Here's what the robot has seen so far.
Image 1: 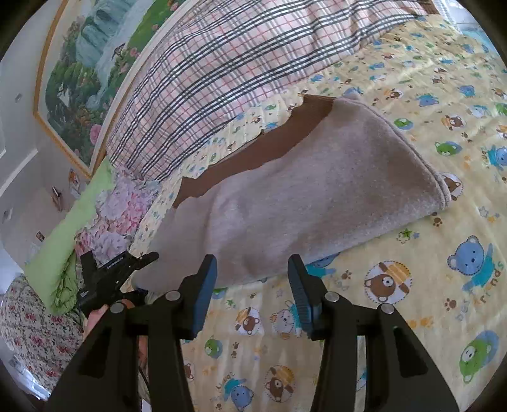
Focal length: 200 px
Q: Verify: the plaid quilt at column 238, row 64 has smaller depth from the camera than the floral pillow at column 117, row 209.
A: Yep.
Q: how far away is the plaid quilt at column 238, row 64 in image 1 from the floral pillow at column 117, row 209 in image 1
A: Approx. 674 mm.
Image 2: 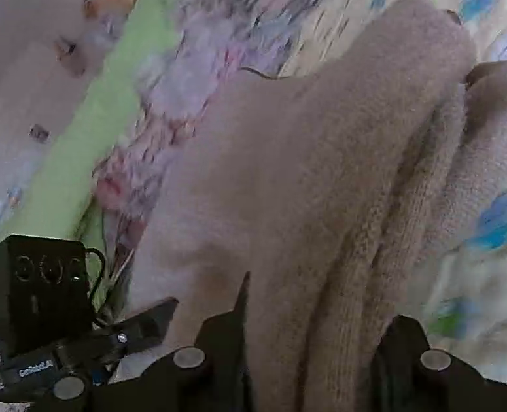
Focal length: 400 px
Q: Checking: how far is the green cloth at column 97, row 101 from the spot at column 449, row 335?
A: Approx. 735 mm.
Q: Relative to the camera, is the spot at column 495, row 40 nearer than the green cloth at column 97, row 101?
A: Yep.
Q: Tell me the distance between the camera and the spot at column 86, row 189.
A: Approx. 684 mm.
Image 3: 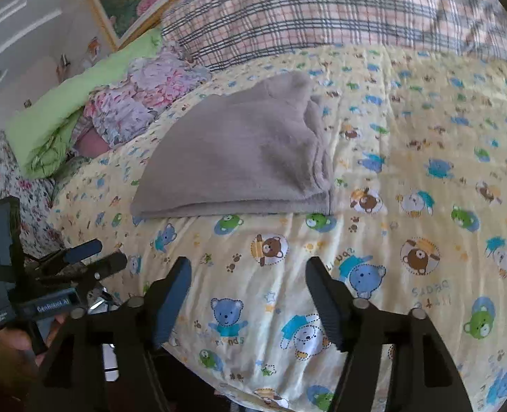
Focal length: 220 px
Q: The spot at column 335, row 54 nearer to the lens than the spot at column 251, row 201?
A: Nope.
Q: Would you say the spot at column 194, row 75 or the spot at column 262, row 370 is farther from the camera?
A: The spot at column 194, row 75.
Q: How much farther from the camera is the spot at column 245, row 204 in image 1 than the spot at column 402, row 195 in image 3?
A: 84 mm.
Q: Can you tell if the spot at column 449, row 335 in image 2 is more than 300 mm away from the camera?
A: Nope.
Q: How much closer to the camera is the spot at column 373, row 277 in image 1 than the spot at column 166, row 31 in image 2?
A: 611 mm.
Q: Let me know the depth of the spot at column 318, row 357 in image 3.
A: Approx. 112 mm.
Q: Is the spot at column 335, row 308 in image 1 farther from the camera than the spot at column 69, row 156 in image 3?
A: Nope.
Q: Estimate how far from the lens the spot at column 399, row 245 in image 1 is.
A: Approx. 100 mm.
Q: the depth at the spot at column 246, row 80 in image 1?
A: Approx. 446 mm.
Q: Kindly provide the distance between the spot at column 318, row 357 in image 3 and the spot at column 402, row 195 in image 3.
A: Approx. 149 mm.
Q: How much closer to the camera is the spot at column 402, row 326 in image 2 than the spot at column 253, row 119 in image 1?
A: 351 mm.
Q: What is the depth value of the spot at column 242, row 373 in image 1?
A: Approx. 123 mm.
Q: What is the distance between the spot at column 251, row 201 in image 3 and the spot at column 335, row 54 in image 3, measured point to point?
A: Approx. 459 mm.
